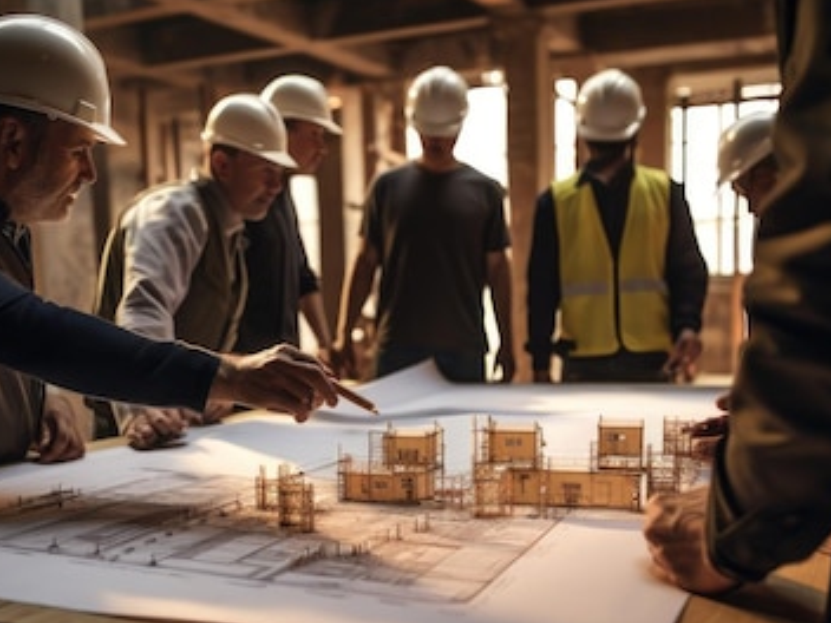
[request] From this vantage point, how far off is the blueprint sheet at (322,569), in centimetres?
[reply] It's roughly 154.4 cm from the lens.
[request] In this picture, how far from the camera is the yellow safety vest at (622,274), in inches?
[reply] Approximately 160.7 in.
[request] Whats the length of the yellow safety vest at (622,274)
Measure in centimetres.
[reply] About 56.3 cm.
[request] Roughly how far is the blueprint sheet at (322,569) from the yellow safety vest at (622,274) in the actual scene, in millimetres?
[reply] Somewhere around 2728 mm.
